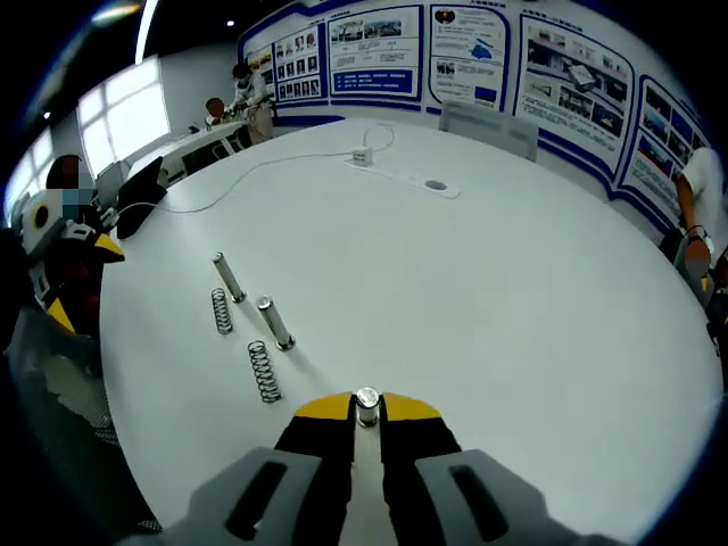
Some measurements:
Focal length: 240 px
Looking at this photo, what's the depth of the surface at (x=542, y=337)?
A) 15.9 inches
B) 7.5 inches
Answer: B)
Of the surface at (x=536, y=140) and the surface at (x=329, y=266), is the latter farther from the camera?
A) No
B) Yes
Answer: A)
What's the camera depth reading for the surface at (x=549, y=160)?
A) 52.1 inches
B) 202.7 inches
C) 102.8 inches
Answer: A)
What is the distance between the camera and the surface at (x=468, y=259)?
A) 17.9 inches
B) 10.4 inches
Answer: B)
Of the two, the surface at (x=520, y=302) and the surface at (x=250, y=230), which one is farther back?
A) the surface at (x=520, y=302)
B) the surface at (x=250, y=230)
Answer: B)
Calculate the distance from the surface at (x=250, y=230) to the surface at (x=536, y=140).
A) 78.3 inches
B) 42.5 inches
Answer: B)
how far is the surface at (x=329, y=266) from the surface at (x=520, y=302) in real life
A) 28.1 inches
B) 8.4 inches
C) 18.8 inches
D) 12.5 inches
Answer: B)
